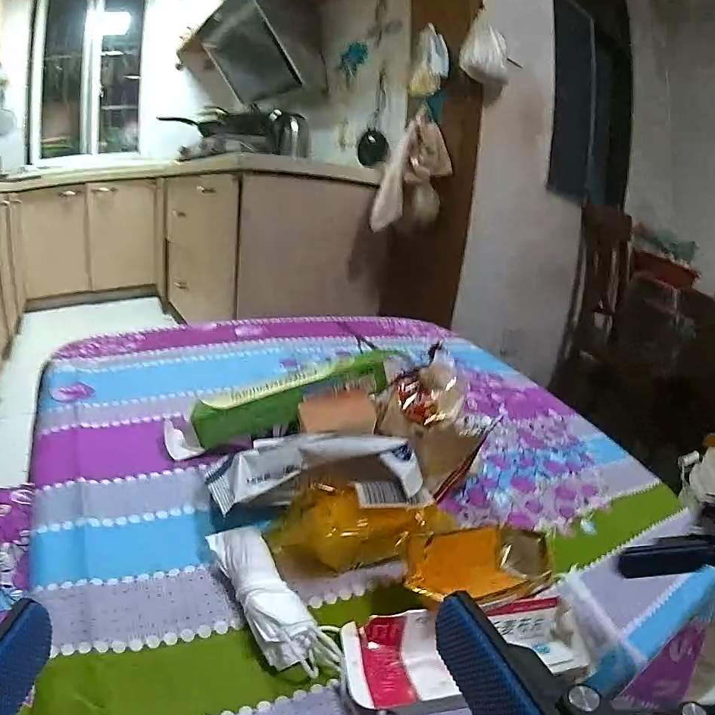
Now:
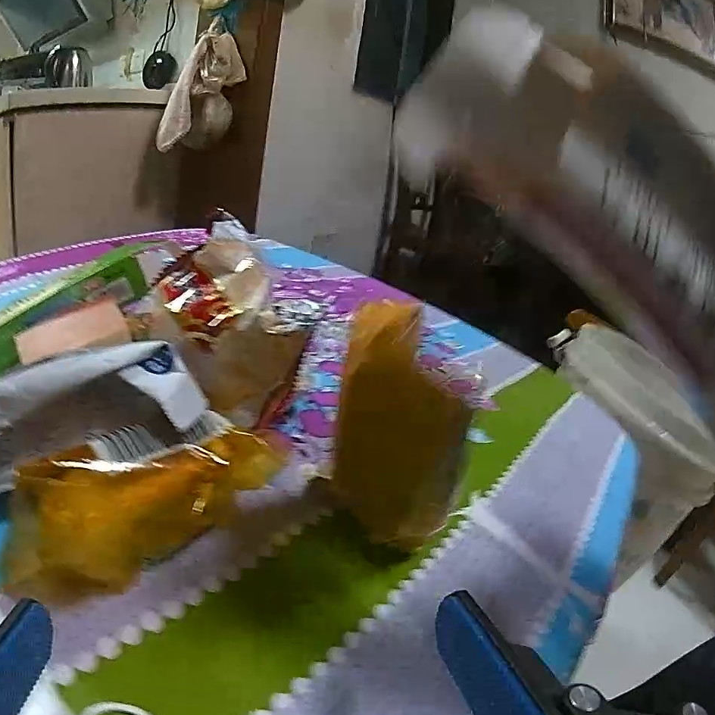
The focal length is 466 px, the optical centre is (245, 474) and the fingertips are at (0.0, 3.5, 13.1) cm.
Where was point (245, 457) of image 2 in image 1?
[431, 516]
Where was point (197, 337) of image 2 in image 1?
[416, 429]
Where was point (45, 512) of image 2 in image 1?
[315, 515]
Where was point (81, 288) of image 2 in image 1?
[342, 378]
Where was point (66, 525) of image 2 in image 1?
[325, 526]
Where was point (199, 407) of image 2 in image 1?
[419, 485]
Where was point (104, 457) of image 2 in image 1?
[361, 495]
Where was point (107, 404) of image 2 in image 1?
[367, 469]
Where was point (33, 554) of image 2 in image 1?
[302, 538]
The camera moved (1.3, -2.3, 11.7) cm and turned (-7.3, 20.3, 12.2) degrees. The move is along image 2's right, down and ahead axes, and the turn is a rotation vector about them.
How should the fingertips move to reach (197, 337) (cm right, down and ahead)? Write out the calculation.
Same point in image 1: (416, 429)
Lens distortion: too large to triangulate
Estimated depth ~ 18.4 cm
Right of the camera ~ -2.0 cm
Down from the camera ~ -5.6 cm
Offset = (right, down, depth) - fingertips = (-2.0, -5.6, 18.4) - (0.0, 3.5, 13.1) = (-2.0, -9.1, 5.3) cm
Between the fingers? no
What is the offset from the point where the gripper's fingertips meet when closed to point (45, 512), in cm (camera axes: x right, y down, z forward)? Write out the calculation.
Same point in image 1: (315, 515)
Lens distortion: too large to triangulate
Estimated depth ~ 13.6 cm
Right of the camera ~ -6.3 cm
Down from the camera ~ 1.2 cm
Offset = (right, down, depth) - fingertips = (-6.3, 1.2, 13.6) - (0.0, 3.5, 13.1) = (-6.3, -2.3, 0.5) cm
Between the fingers? no
